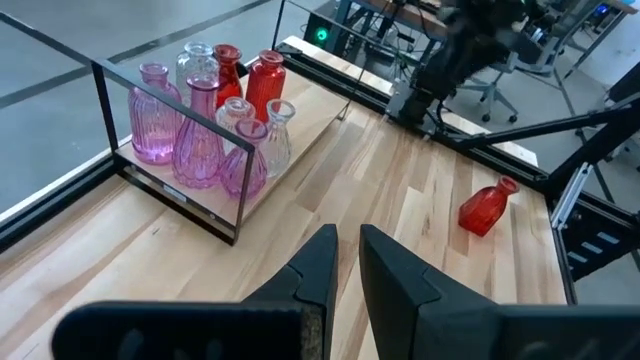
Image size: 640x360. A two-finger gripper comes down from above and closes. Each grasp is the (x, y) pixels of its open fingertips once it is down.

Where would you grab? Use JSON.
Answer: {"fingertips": [[472, 189], [518, 206]]}

